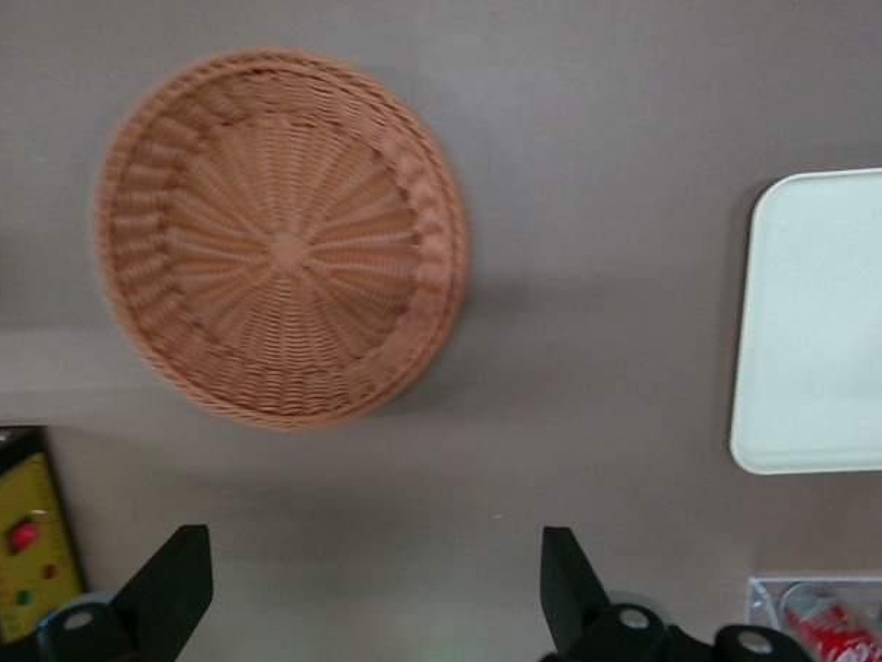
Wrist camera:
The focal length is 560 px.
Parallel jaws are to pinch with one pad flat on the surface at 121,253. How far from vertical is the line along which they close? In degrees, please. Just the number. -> 59
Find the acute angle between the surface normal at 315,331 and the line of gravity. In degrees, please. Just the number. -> 3
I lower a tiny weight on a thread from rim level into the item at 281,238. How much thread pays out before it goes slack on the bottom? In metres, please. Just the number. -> 0.045
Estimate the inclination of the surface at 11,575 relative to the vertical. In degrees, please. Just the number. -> 1
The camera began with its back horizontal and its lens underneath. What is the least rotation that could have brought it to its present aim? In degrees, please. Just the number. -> 15
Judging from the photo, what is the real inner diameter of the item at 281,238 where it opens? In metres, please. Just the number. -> 0.276
